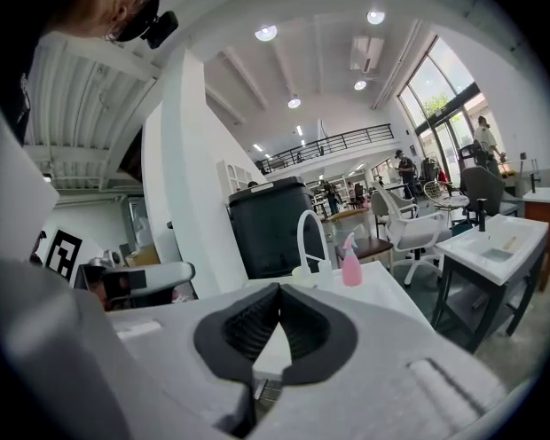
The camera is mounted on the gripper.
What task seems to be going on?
Unclear; the gripper is near a sink

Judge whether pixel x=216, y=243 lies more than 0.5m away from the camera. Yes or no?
yes

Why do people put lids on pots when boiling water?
A lid traps heat, so the water boils faster.

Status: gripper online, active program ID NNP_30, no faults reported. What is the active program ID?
NNP_30

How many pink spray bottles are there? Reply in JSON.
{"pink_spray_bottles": 1}

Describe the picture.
A fisheye view past a gripper's dark jaws shows a bright, high-ceilinged workspace with sinks, a pink spray bottle, office chairs, people and a railed upper level.

